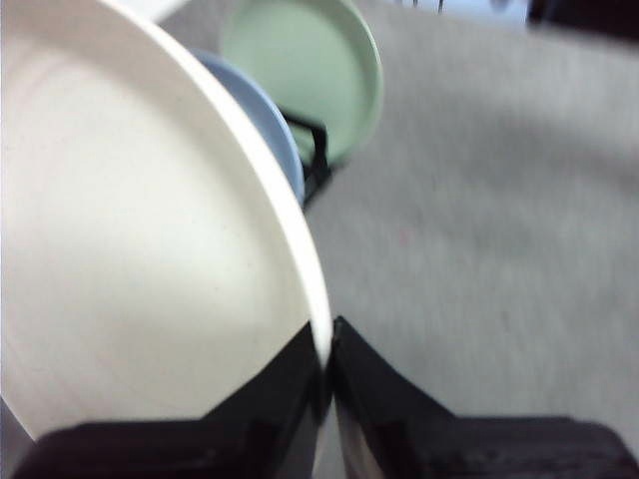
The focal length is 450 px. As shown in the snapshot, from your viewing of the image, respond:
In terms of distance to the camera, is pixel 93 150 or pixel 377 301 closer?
pixel 93 150

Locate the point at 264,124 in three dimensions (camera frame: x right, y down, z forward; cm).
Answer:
(-5.4, -9.9, 38.8)

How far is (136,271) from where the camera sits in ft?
0.525

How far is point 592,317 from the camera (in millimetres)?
436

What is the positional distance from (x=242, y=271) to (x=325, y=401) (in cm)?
5.0

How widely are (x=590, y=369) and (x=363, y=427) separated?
0.407 m

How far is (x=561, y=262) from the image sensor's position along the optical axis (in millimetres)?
472

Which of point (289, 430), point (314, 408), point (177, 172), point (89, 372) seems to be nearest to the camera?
point (289, 430)

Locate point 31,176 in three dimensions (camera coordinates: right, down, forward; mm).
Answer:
(-106, -23, 164)

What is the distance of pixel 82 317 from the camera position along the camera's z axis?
0.570ft

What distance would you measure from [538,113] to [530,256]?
234mm

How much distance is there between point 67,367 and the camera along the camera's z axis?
18.3 centimetres

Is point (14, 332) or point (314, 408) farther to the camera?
point (14, 332)

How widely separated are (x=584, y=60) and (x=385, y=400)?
74.6cm

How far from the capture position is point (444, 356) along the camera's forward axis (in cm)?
42.1

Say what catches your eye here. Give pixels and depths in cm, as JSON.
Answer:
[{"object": "plate", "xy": [130, 220], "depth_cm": 15.5}]

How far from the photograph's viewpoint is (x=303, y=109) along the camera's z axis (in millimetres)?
529

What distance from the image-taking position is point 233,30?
51.0 centimetres
